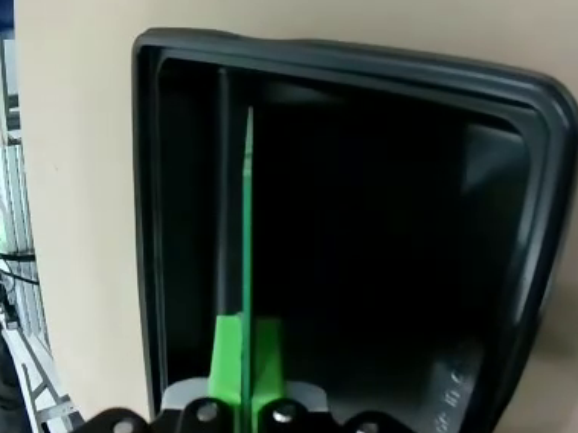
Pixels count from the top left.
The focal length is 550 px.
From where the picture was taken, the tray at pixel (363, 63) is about 104mm away.
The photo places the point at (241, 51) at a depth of 124mm.
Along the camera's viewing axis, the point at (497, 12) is 110mm out.
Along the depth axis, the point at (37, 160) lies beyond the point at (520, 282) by 347mm.
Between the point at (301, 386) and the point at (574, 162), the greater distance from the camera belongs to the point at (301, 386).
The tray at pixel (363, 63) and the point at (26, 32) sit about 396mm from each other.
